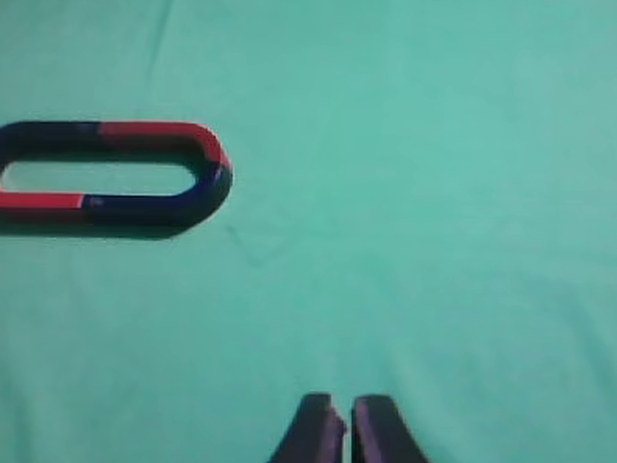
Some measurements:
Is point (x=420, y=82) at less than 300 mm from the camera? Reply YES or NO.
NO
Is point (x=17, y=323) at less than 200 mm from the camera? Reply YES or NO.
NO
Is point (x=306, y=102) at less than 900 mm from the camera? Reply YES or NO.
YES
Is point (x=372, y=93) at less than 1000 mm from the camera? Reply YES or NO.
YES
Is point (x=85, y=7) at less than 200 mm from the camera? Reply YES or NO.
NO
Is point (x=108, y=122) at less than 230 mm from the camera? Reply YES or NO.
NO
